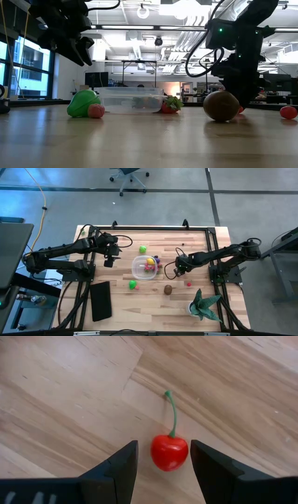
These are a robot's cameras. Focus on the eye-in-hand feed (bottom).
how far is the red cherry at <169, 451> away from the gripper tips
0.5 cm.
